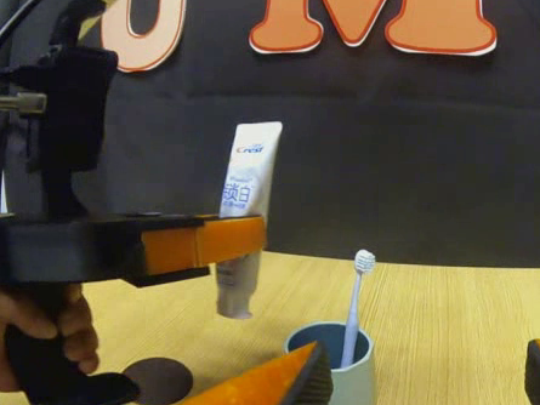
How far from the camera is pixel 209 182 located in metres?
0.740

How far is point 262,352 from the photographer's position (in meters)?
0.448

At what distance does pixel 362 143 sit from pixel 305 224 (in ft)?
0.637

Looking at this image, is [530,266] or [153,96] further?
[153,96]

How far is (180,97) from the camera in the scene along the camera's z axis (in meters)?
0.706

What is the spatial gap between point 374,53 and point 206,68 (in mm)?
304

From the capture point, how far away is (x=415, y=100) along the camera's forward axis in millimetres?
505

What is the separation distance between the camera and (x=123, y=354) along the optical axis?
457mm

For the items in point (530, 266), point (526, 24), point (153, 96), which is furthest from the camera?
point (153, 96)

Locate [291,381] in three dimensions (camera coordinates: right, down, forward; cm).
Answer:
(0.2, 7.1, 12.6)

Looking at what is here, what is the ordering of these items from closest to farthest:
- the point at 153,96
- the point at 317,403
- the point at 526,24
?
the point at 317,403 → the point at 526,24 → the point at 153,96

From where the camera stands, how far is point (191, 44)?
2.156 feet

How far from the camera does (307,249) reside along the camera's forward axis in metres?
0.690

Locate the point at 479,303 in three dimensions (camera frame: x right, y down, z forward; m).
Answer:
(0.277, 0.166, 0.460)

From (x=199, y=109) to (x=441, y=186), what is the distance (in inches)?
17.73

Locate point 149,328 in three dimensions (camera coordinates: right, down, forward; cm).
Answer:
(-18.7, 19.7, 51.7)

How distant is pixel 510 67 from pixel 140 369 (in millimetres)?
661

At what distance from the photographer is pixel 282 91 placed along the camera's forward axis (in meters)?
0.601

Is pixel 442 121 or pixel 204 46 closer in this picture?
pixel 442 121

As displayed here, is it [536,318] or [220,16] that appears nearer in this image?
[536,318]

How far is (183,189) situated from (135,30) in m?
0.391

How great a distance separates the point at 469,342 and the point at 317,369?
34.8 cm

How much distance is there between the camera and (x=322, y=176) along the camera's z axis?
2.036ft
